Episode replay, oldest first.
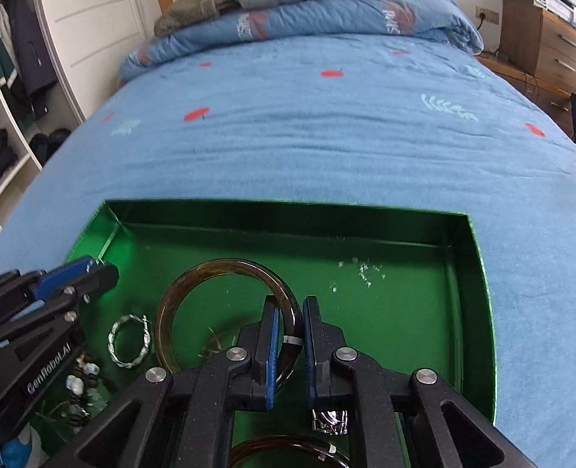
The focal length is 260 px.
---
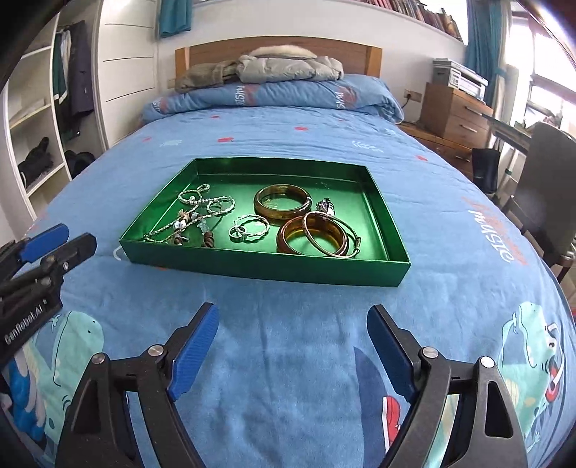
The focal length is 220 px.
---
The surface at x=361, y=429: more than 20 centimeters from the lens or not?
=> no
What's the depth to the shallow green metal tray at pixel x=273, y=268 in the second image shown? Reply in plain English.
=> Around 19.4 centimeters.
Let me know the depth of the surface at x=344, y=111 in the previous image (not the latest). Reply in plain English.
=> Its depth is about 30.5 centimeters.
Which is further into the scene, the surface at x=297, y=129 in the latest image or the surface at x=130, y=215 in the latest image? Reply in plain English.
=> The surface at x=297, y=129 in the latest image is further away.
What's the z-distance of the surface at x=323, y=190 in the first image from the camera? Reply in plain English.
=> Maybe 21.5 centimeters.
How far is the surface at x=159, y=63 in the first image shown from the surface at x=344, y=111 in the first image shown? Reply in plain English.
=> ~99.5 centimeters
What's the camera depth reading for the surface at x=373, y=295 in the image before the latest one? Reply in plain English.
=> 15.0 centimeters.
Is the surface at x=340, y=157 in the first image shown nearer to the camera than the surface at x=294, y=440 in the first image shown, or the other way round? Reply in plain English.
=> The surface at x=294, y=440 in the first image shown, by the look of it.
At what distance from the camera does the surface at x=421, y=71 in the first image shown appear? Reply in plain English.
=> Depth: 41.7 centimeters.
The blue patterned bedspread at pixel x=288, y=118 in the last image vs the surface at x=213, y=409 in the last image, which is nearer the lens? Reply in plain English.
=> The surface at x=213, y=409 in the last image is closer.
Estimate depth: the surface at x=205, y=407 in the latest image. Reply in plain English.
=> Roughly 12.1 centimeters from the viewpoint.
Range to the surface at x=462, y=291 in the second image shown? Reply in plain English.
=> 19.9 centimeters.
